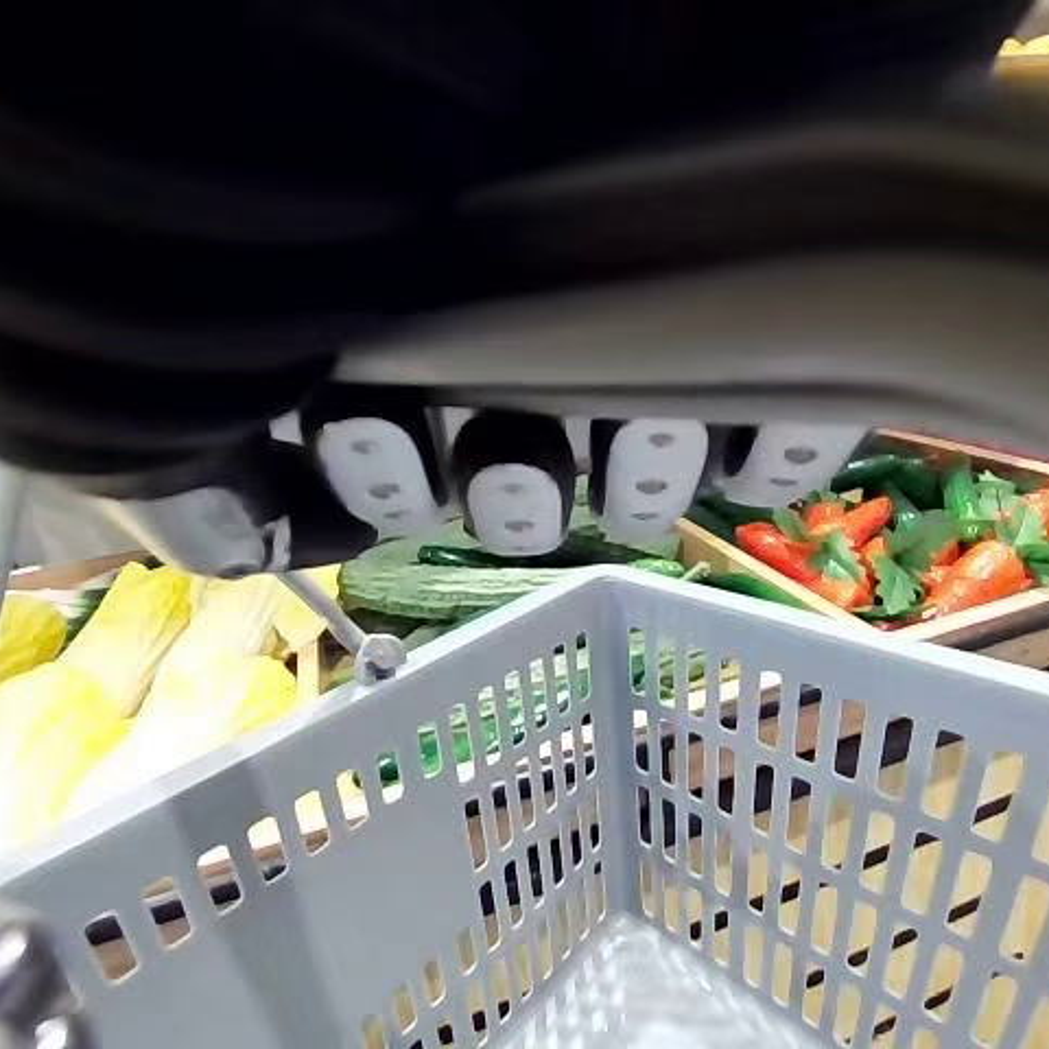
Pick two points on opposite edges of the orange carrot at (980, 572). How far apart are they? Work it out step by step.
Real size ≈ 7.7 cm
Edge pixels: (936, 586), (1022, 560)
Size in pixels = sqrt((1022 - 936)^2 + (586 - 560)^2) = 90 px
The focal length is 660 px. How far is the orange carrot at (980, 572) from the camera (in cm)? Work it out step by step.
Depth = focal length * real size / size in pixels = 660 * 7.7 / 90 = 56.5 cm
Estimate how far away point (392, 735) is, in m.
0.228
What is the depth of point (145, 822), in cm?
17.7
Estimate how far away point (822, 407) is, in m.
0.062
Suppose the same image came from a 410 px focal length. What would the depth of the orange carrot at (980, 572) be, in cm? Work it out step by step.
Depth = focal length * real size / size in pixels = 410 * 7.7 / 90 = 35.1 cm
